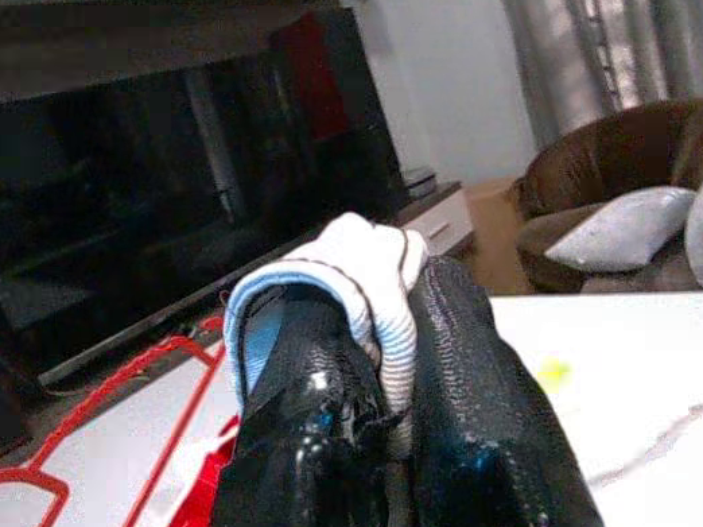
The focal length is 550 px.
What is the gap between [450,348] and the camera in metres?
0.068

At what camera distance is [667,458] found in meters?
0.428

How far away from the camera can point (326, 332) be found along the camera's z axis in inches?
2.79

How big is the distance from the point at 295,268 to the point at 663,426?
18.61 inches

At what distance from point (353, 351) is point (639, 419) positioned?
1.580 feet

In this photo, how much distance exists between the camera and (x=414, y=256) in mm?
86

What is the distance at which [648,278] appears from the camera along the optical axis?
1163mm

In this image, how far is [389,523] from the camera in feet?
0.244

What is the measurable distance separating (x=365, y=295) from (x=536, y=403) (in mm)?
25

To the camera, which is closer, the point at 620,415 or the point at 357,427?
the point at 357,427

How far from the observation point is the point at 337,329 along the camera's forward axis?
0.236ft

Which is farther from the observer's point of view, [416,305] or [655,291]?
[655,291]

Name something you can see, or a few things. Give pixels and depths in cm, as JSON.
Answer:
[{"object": "waistband", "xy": [357, 278], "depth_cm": 7.5}]

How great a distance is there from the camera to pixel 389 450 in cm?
7.3

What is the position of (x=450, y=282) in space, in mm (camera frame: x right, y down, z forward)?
(14, 3, 80)

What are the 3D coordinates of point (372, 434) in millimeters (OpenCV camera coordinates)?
(2, 20, 66)

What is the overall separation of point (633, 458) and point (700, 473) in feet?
0.144
